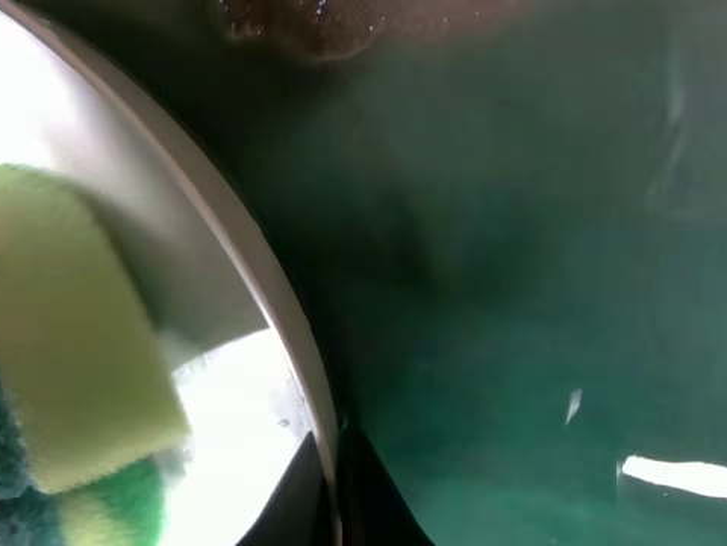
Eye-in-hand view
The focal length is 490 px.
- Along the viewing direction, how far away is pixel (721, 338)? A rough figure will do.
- 7 centimetres.
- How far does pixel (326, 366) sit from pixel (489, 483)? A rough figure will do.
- 4 centimetres.
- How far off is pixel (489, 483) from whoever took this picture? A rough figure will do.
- 10 centimetres.
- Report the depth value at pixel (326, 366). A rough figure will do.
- 10 centimetres.
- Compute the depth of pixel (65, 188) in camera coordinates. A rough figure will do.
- 9 centimetres.
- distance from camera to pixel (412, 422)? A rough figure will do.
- 10 centimetres.
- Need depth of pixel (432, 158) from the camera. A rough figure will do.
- 8 centimetres.
